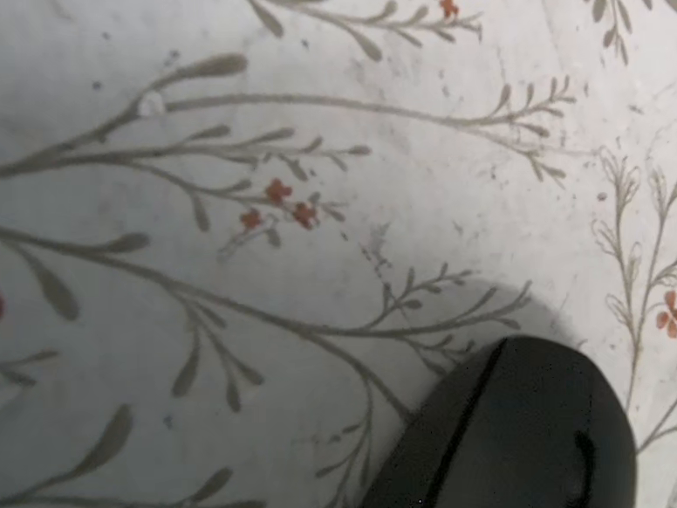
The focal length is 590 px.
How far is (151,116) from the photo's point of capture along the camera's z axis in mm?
96

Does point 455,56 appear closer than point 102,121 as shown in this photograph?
No

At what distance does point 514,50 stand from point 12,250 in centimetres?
9.4

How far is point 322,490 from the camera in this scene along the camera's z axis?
106 mm

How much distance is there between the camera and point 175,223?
9.7 centimetres

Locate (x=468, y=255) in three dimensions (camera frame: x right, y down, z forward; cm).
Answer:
(2.7, 0.0, 11.7)

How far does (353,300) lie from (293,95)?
0.034 meters

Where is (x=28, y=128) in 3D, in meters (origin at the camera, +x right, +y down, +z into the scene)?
(-0.040, -0.015, 0.091)

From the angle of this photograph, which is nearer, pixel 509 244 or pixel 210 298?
pixel 210 298

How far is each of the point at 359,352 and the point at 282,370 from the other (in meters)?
0.014

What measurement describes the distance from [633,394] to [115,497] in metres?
0.114

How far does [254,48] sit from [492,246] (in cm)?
5.6

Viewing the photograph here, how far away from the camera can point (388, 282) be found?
0.110 metres

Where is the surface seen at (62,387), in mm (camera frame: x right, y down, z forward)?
(-38, 18, 92)

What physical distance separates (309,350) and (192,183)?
0.104ft

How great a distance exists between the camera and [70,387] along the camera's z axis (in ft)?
0.303

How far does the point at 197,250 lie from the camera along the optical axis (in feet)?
0.323

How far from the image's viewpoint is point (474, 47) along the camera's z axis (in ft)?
0.383

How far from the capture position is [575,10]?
0.416 feet

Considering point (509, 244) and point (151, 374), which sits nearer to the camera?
point (151, 374)

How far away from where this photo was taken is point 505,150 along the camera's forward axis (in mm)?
120
